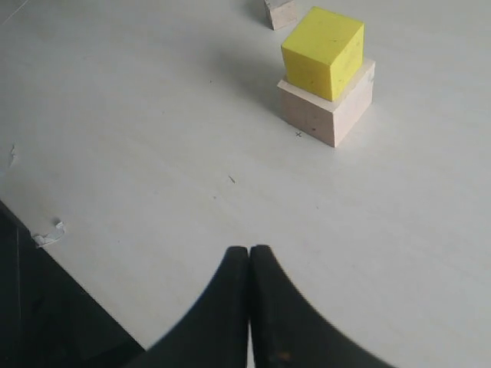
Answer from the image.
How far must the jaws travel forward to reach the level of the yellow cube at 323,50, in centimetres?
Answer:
about 28.8 centimeters
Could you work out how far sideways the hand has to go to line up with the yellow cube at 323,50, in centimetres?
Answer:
7.9 centimeters right
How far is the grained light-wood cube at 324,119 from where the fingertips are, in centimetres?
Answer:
about 34.0 centimeters
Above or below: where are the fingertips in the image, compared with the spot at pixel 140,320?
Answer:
above
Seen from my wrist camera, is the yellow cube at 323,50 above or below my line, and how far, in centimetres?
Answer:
5.3 centimeters up
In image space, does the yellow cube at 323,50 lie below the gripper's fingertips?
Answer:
no
